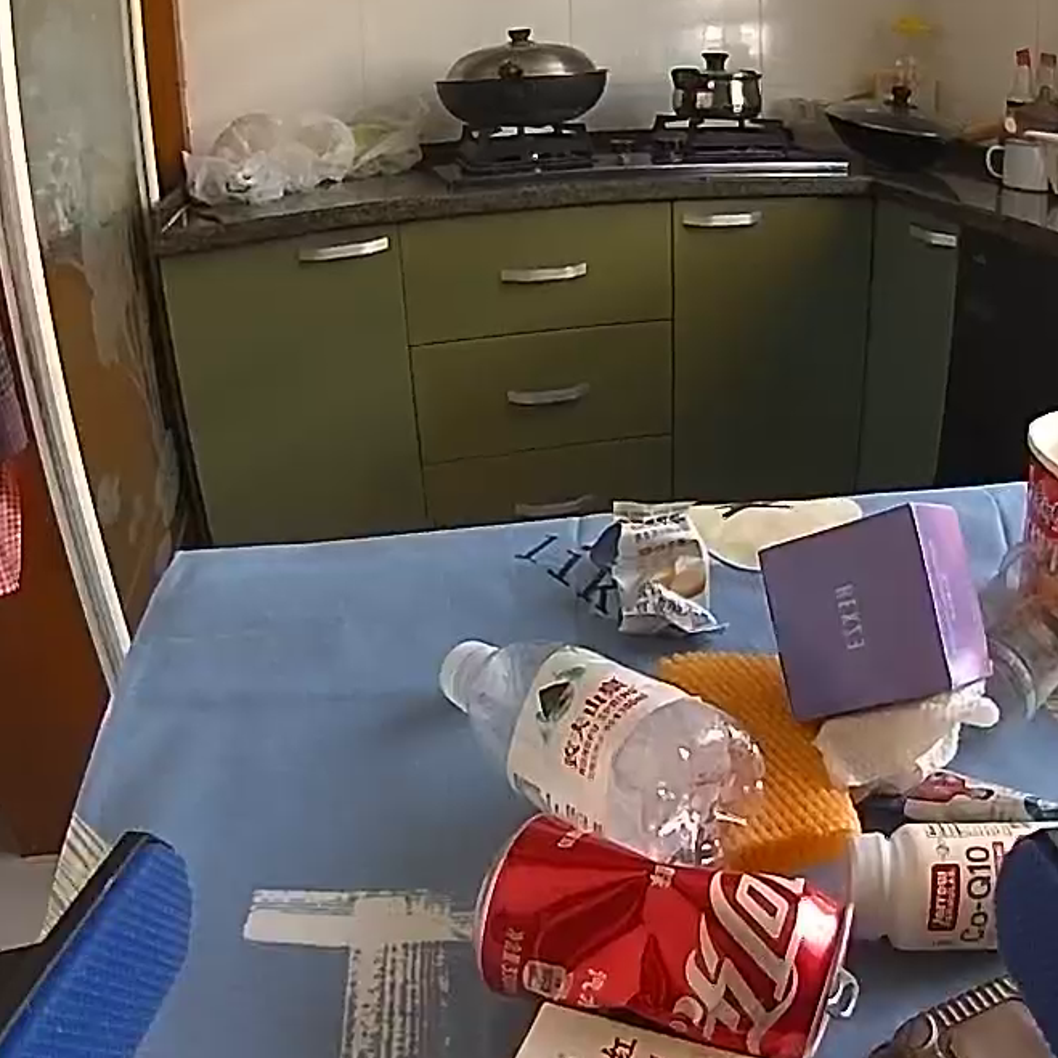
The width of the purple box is 8.9 cm.
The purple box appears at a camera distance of 39.2 cm.
